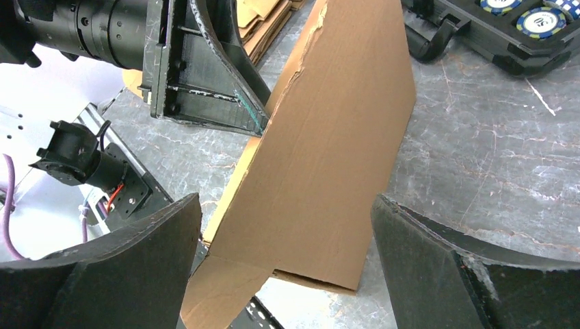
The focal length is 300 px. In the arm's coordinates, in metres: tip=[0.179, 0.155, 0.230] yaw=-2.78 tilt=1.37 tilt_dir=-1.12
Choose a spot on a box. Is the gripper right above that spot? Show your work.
Box: pixel (288, 232)
Going straight down, the gripper lands at: (360, 257)
Error right in the image: about -0.018 m
Error up in the image: about -0.005 m (measured in the arm's xy plane; from this camera angle, the point appears above the landing spot)
Image right, in the arm's axes = (cos(yaw), sin(yaw)) = (cos(-2.78), sin(-2.78)) = (-0.935, -0.354)
Image up, in the arm's axes = (-sin(yaw), cos(yaw)) = (0.354, -0.935)
Move = error right * image right + error up * image up = -0.018 * (-0.935, -0.354) + (-0.005) * (0.354, -0.935) = (0.015, 0.011) m
New position = tip + move = (0.179, 0.155) + (0.015, 0.011) = (0.194, 0.166) m
Distance to move = sqrt(0.015^2 + 0.011^2) = 0.019 m
Lined up (within 0.02 m)? 0.019 < 0.02, so yes
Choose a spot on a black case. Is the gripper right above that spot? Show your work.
Black case: pixel (526, 56)
Going straight down, the gripper lands at: (360, 257)
Error right in the image: about 0.193 m
Error up in the image: about 0.183 m
Image right, in the arm's axes = (cos(yaw), sin(yaw)) = (cos(-2.78), sin(-2.78)) = (-0.935, -0.354)
Image up, in the arm's axes = (-sin(yaw), cos(yaw)) = (0.354, -0.935)
Move = error right * image right + error up * image up = 0.193 * (-0.935, -0.354) + 0.183 * (0.354, -0.935) = (-0.116, -0.239) m
New position = tip + move = (0.179, 0.155) + (-0.116, -0.239) = (0.063, -0.084) m
Distance to move = sqrt((-0.116)^2 + (-0.239)^2) = 0.266 m
Lined up (within 0.02 m)? 0.266 >= 0.02, so no
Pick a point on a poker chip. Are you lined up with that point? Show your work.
Poker chip: pixel (542, 20)
Going straight down, the gripper lands at: (360, 257)
Error right in the image: about 0.218 m
Error up in the image: about 0.221 m
Image right, in the arm's axes = (cos(yaw), sin(yaw)) = (cos(-2.78), sin(-2.78)) = (-0.935, -0.354)
Image up, in the arm's axes = (-sin(yaw), cos(yaw)) = (0.354, -0.935)
Move = error right * image right + error up * image up = 0.218 * (-0.935, -0.354) + 0.221 * (0.354, -0.935) = (-0.126, -0.284) m
New position = tip + move = (0.179, 0.155) + (-0.126, -0.284) = (0.053, -0.129) m
Distance to move = sqrt((-0.126)^2 + (-0.284)^2) = 0.311 m
Lined up (within 0.02 m)? 0.311 >= 0.02, so no
